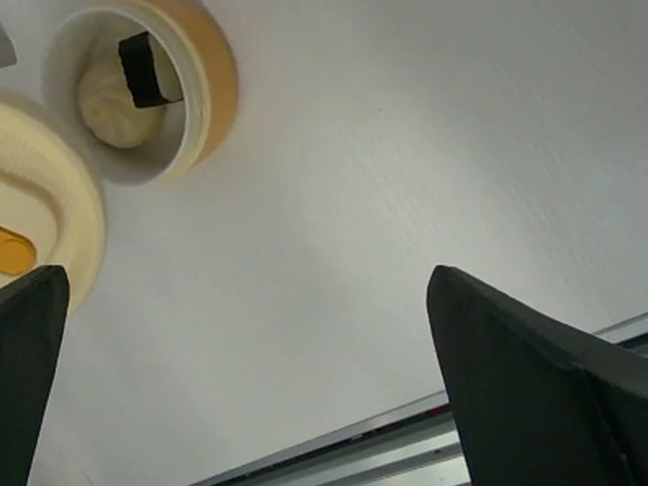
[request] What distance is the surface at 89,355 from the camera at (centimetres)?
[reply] roughly 54.6 cm
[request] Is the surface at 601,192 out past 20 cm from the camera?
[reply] yes
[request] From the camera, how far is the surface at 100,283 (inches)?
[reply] roughly 19.8 in
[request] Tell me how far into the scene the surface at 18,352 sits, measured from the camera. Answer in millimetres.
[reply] roughly 115 mm
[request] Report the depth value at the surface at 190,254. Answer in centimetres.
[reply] roughly 45.8 cm
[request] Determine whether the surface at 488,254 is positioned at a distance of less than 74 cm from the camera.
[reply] yes
